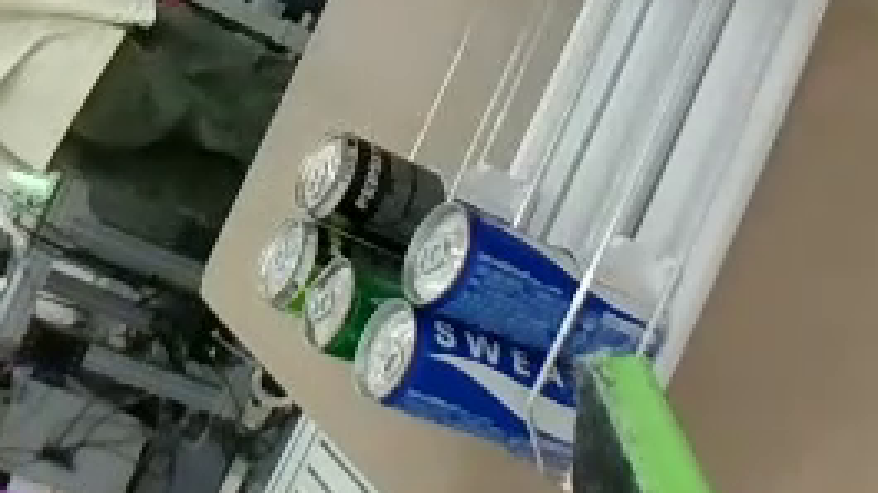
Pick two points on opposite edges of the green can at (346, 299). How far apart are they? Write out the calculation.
Real span ≈ 5.3 cm
Edges: (315, 342), (374, 262)
Apparent span = √((374 − 315)² + (342 − 262)²) = 99 px
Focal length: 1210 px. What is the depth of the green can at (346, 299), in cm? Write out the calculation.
Distance = focal length × real span / apparent span = 1210 × 5.3 / 99 = 64.8 cm
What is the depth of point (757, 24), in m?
0.636
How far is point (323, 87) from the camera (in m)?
1.156
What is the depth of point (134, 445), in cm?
353.4
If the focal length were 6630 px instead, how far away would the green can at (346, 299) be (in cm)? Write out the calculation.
Distance = focal length × real span / apparent span = 6630 × 5.3 / 99 = 354.9 cm
